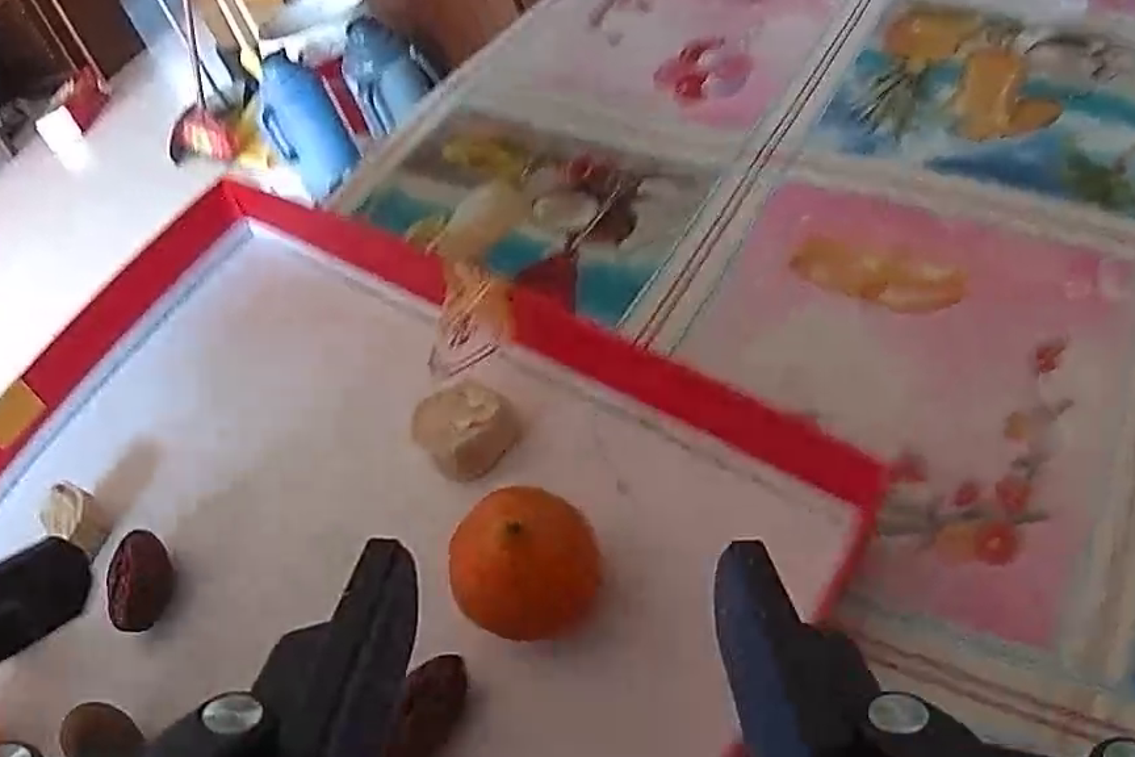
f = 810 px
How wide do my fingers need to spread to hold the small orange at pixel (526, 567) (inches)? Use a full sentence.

Width-wise, the small orange at pixel (526, 567) comes in at 1.3 inches.

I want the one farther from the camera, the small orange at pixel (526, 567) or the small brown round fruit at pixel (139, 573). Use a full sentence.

Between the small brown round fruit at pixel (139, 573) and the small orange at pixel (526, 567), the one that lies farther from the camera is the small brown round fruit.

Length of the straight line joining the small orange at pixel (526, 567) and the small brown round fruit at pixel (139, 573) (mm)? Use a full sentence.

From the small orange at pixel (526, 567) to the small brown round fruit at pixel (139, 573) it is 116 millimeters.

